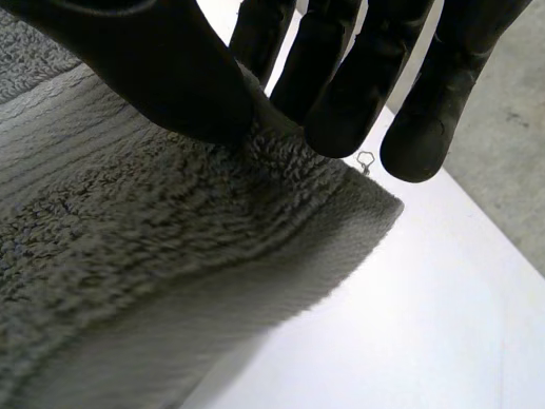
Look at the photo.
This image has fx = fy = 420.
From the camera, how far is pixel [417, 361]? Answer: 26.7 centimeters
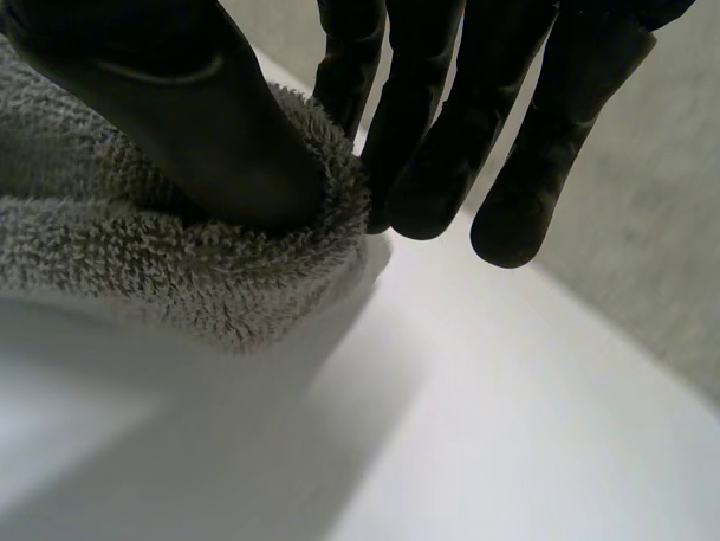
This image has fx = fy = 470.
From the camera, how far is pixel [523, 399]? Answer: 34.1 centimeters
